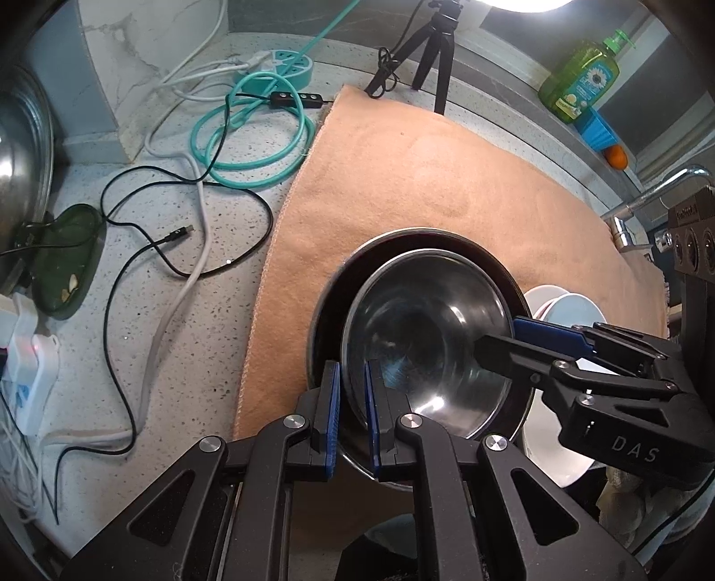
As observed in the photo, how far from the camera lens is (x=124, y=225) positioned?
205 mm

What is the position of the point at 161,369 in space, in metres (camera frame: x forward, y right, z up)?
(0.185, -0.161, -0.061)

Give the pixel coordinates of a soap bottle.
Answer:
(580, 75)

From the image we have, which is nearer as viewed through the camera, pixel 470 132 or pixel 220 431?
pixel 220 431

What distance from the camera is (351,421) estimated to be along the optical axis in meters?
0.12

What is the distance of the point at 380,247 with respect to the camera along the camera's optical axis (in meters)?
0.14

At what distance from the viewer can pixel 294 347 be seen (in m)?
0.19

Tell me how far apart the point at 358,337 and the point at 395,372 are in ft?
0.11

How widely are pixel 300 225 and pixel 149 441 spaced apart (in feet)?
0.75

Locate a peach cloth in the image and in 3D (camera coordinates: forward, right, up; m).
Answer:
(424, 157), at (0.263, 0.077, 0.151)

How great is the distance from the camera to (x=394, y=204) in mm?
234

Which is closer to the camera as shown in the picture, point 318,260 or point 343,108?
point 318,260

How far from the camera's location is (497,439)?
6.4 cm

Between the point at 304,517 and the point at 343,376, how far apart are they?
0.14 metres

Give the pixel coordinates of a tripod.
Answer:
(434, 48)

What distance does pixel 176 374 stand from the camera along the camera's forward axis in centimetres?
18.7

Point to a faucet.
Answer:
[647, 196]

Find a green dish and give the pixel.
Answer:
[62,258]

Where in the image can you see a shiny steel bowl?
(429, 322)

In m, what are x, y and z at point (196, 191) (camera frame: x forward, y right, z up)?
(0.234, -0.160, 0.108)

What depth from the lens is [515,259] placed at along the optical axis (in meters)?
0.25

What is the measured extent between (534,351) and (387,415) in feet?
0.26

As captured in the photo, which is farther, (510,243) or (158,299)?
(510,243)
